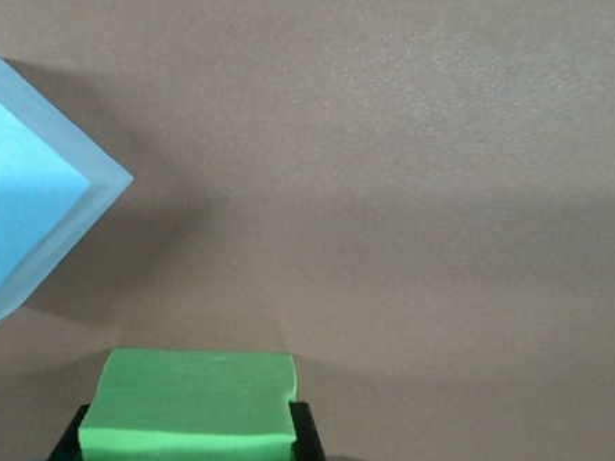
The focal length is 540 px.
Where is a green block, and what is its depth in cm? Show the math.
Position in the image: (187, 435)
Edge pixels: (83, 455), (290, 460)
Span in the image = sqrt((290 - 83)^2 + (460 - 455)^2) = 207 px
True span: about 5.2 cm
Distance = focal length * true span / span in the image = 540 * 5.2 / 207 = 13.6 cm
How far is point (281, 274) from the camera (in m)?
0.184
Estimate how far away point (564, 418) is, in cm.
19.2
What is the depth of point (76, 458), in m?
0.128
